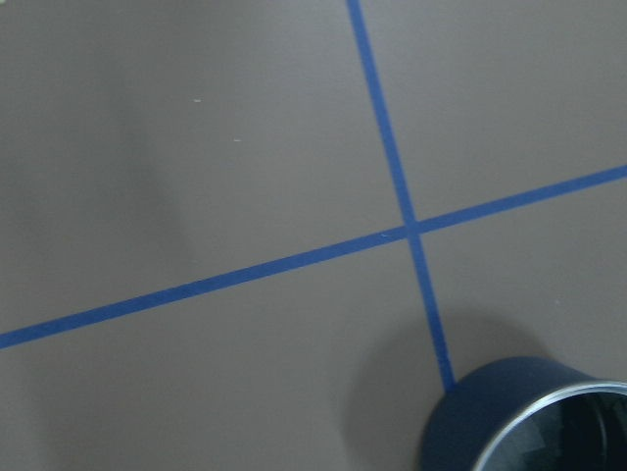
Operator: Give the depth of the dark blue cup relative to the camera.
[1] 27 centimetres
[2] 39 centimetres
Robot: [1] 27 centimetres
